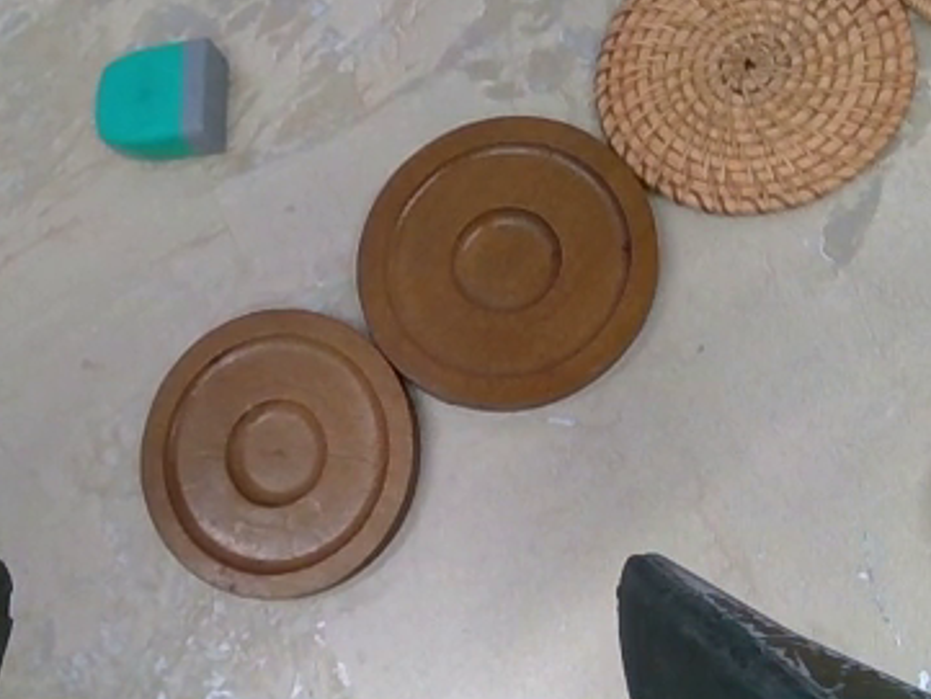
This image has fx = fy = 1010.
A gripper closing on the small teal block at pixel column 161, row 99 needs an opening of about 2.1 inches.
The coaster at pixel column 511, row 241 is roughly 4.2 inches across.
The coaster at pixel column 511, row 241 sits 14.5 inches from the camera.
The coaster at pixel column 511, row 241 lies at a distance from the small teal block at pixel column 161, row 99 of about 6.1 inches.
